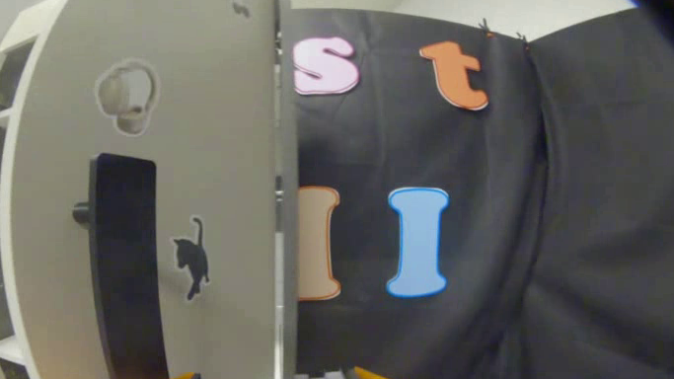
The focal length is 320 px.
Q: Of the two, pixel [335, 277] and pixel [195, 183], which one is farther back?
A: pixel [335, 277]
Q: From where this photo was taken, how far away is pixel [412, 297]?
A: 790 mm
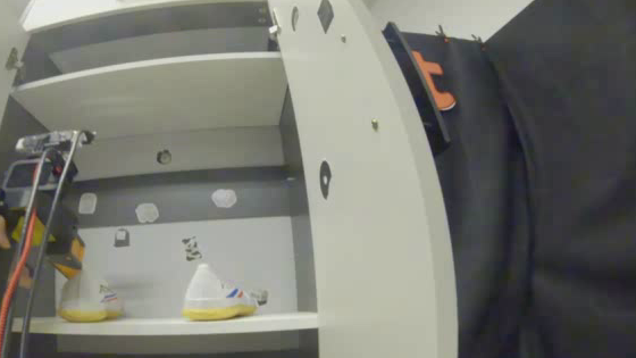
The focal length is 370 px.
Q: Of the two, pixel [415, 193] and pixel [256, 58], which one is farther back?
A: pixel [256, 58]
Q: From where this photo was taken, how far away is pixel [473, 317]?
A: 886 mm
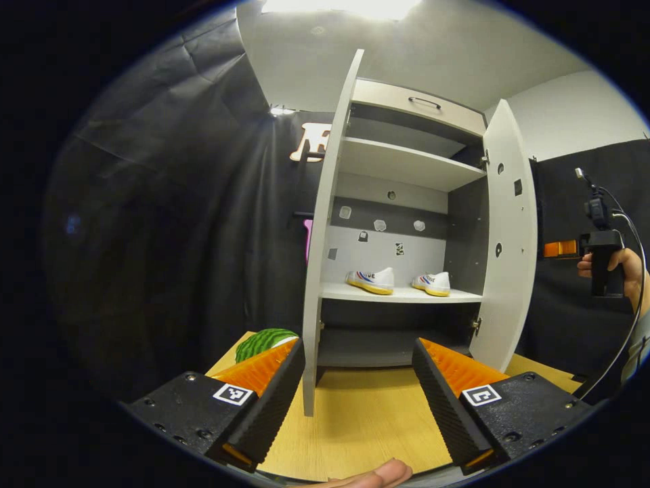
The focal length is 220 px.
Q: Of the two, pixel [279, 314] and pixel [489, 345], which one is farther back?
A: pixel [279, 314]
Q: From where this photo was taken, how far away is pixel [438, 207]?
A: 712 mm
